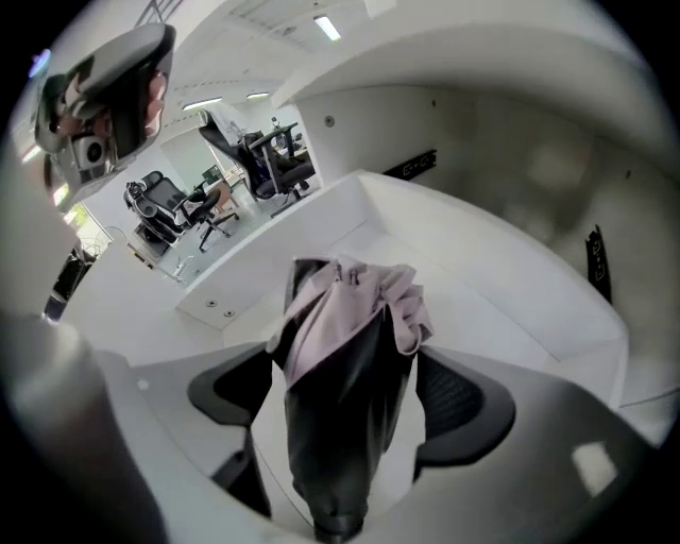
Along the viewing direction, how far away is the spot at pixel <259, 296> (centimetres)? roughly 36.5 cm
